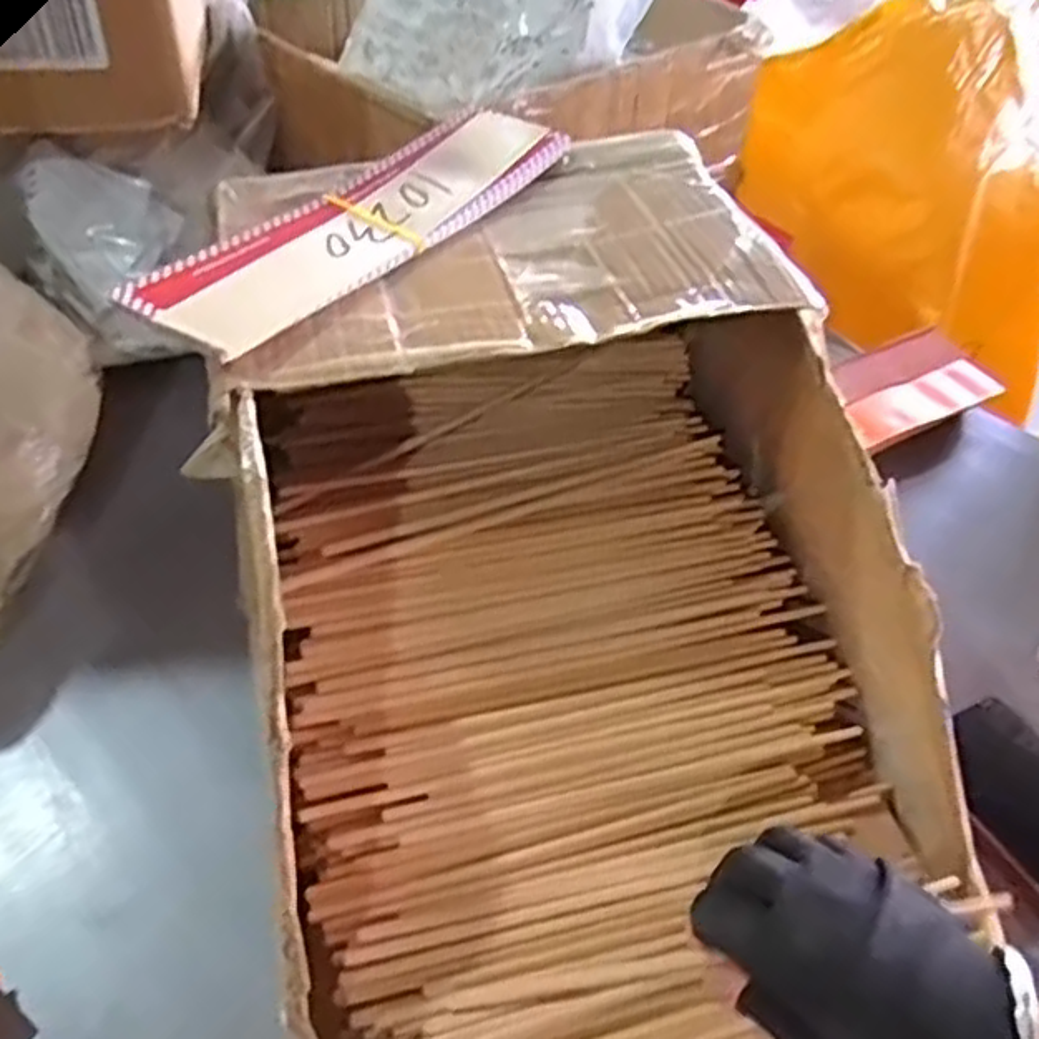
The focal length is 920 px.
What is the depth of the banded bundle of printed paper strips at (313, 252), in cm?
49.5
